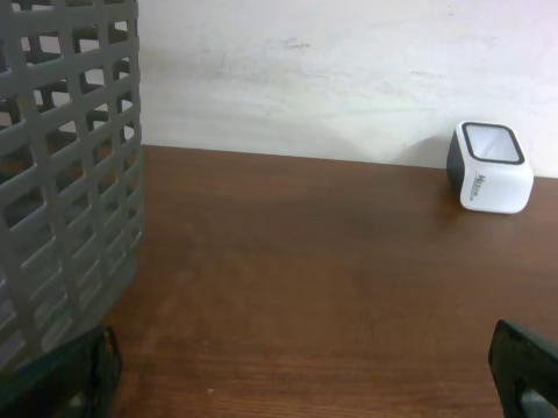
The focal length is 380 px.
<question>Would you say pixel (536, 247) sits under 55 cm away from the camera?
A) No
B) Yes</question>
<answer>B</answer>
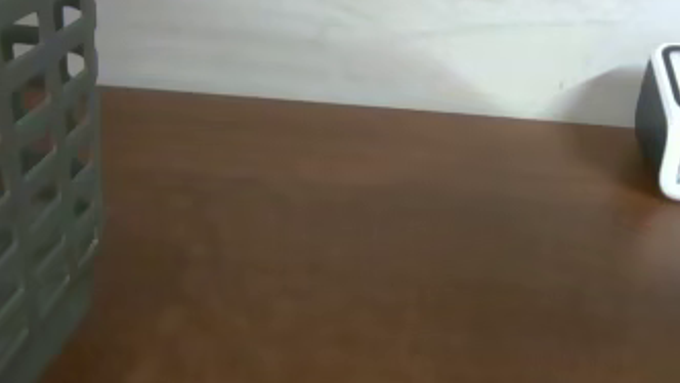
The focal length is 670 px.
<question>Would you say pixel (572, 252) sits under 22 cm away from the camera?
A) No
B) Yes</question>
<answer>A</answer>
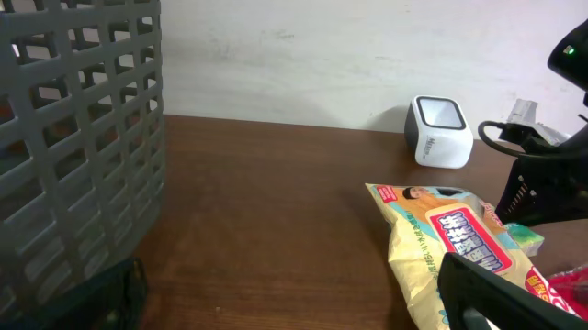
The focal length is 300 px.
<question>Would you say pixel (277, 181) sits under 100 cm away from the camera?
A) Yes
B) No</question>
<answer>A</answer>
